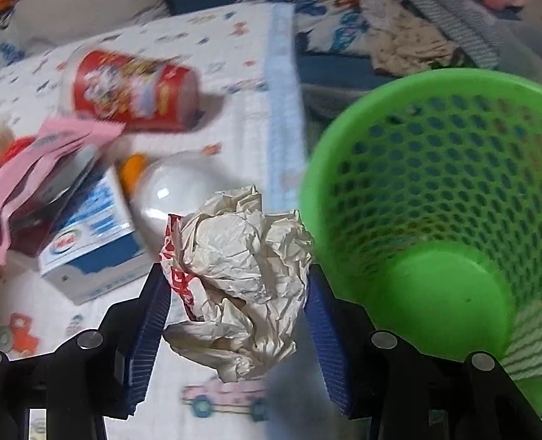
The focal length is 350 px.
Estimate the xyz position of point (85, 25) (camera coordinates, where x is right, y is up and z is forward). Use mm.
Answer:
(-640, 674, 953)

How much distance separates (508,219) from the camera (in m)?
0.320

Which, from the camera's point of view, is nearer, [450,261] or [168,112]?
[168,112]

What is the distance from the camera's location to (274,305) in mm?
113

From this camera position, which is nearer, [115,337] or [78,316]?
[115,337]

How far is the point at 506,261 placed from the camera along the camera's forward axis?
0.345 meters

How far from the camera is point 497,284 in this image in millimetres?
368

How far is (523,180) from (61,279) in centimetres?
39.6

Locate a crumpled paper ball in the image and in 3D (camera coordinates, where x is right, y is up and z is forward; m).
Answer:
(242, 267), at (-0.008, -0.014, 0.104)

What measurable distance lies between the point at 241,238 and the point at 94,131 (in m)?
0.174

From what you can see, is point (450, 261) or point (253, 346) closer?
point (253, 346)

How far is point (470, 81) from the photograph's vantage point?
25.2 centimetres

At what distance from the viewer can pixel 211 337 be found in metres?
0.106

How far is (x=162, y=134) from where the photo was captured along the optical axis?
299 millimetres

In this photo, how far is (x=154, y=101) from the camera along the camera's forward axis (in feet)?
0.862

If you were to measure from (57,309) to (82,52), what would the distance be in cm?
23.1

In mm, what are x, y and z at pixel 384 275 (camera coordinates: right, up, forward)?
(139, -69, 407)

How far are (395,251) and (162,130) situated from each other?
297 millimetres
